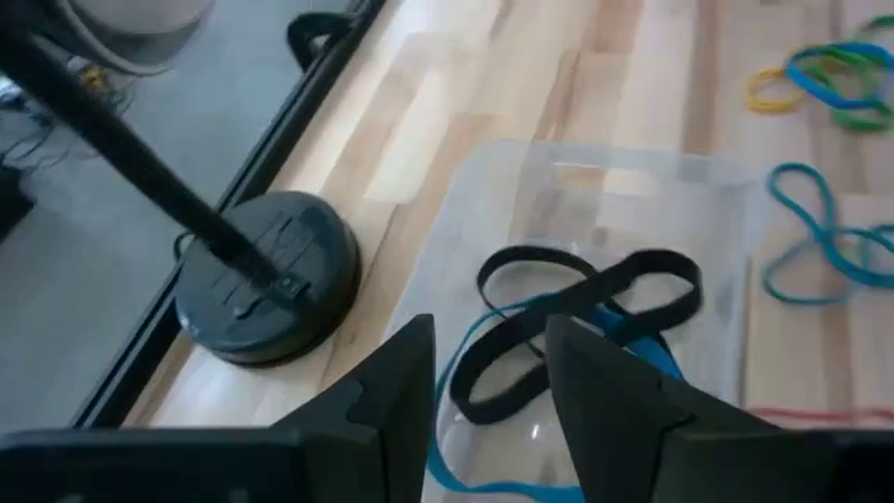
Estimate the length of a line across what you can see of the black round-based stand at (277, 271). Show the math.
True size ≈ 11.7 cm
Endpoints: (204, 345), (335, 214)
Size in pixels = √((335 − 204)² + (345 − 214)²) = 185 px
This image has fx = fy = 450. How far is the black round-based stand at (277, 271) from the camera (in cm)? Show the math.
Depth = focal length × true size ÷ size in pixels = 450 × 11.7 ÷ 185 = 28.5 cm
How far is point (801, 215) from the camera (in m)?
0.258
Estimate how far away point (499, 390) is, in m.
0.250
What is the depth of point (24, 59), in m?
0.191
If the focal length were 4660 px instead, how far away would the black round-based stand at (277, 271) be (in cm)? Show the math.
Depth = focal length × true size ÷ size in pixels = 4660 × 11.7 ÷ 185 = 294.7 cm
